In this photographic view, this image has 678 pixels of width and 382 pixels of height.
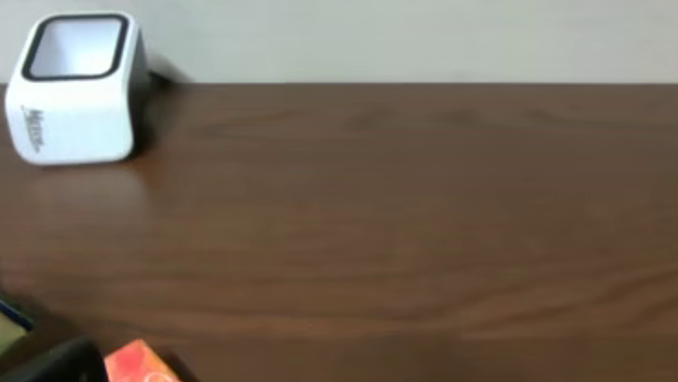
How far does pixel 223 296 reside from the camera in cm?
35.2

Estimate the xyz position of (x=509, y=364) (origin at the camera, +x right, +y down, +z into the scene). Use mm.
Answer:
(87, 88, 297)

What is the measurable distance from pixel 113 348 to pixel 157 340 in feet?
0.07

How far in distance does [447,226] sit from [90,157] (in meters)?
0.28

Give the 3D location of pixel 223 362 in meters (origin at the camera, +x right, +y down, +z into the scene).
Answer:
(-0.057, 0.086, 0.310)

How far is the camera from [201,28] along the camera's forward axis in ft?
1.92

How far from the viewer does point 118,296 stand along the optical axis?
35.5 cm

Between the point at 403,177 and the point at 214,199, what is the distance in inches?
5.49

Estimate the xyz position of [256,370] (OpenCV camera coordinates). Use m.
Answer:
(-0.040, 0.089, 0.305)

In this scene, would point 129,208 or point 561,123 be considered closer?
point 129,208

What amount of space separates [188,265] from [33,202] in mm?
144

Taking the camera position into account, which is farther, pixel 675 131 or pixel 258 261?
pixel 675 131

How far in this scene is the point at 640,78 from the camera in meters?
0.58

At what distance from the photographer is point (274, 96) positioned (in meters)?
0.58

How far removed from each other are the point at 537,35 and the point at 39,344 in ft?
1.59

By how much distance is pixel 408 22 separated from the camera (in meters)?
0.57

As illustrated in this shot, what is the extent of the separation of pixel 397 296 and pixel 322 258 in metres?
0.06

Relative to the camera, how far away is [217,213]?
0.42 meters

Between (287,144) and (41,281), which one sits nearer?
(41,281)

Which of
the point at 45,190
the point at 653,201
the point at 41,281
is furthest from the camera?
the point at 45,190

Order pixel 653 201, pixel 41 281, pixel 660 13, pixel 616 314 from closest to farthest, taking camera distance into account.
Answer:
pixel 616 314
pixel 41 281
pixel 653 201
pixel 660 13

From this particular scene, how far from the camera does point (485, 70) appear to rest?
0.59m

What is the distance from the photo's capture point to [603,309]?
324 millimetres
